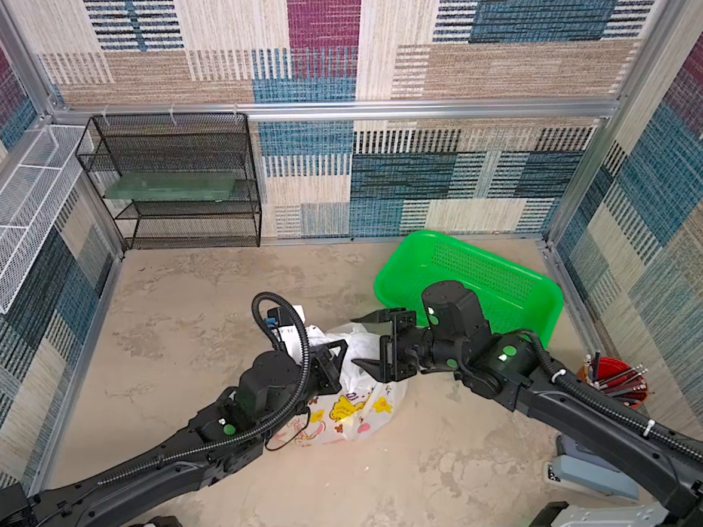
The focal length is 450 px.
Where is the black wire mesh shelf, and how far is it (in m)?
(177, 180), 1.089 m
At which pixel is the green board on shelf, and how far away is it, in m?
(165, 186), 0.977 m
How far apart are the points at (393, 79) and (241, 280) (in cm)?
58.2
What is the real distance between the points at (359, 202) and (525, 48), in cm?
48.9
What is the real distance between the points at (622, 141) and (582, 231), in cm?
23.9
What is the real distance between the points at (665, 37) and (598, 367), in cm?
62.3
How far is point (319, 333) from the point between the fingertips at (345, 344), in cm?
4.9
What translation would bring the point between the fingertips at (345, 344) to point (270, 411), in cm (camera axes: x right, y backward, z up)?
-10.4, 17.5, -6.2
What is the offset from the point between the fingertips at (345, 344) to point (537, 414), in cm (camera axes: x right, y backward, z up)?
21.1, 21.9, -5.3
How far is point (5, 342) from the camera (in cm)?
82.1
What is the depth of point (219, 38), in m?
0.853
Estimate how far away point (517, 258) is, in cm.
119.5
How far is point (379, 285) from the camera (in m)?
1.037
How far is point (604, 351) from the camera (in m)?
1.065
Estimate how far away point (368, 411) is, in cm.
82.2
